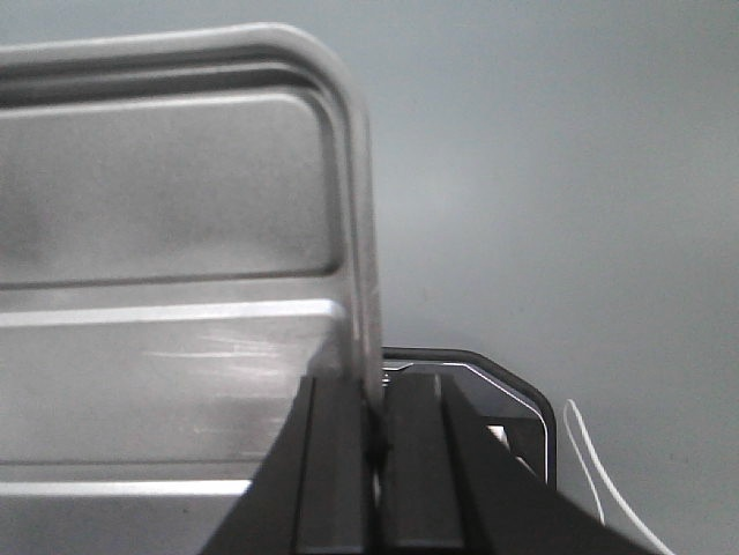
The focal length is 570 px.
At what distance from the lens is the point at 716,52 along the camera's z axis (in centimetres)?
96.8

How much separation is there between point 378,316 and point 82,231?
7.4 centimetres

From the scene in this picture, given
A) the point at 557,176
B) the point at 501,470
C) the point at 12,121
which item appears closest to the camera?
the point at 501,470

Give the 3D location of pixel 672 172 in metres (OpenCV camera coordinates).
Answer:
(0.486, -0.136, 0.922)

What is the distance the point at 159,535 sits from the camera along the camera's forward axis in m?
0.164

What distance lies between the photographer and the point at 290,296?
0.463 feet

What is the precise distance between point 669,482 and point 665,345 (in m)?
0.245

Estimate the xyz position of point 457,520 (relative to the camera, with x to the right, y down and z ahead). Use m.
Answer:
(0.013, 0.037, 0.082)

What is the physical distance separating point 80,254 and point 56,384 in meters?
0.037

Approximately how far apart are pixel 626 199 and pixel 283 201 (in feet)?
2.874

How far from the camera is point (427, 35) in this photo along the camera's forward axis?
3.241 ft

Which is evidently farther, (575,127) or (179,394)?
(575,127)

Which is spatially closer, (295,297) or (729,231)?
(295,297)

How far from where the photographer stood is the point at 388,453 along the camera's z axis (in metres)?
0.097

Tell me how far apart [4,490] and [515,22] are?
111.3 centimetres

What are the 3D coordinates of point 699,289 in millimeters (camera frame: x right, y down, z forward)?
(551, 54, 962)

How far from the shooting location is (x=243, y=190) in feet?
0.433

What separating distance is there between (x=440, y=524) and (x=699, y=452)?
1.064 meters

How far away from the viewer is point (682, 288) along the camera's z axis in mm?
943

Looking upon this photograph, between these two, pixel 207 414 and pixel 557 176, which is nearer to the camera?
pixel 207 414

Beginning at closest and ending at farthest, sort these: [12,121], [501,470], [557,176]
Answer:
[501,470]
[12,121]
[557,176]

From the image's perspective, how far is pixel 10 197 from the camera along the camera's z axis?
13.7 centimetres

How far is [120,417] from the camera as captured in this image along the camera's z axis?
0.150 metres
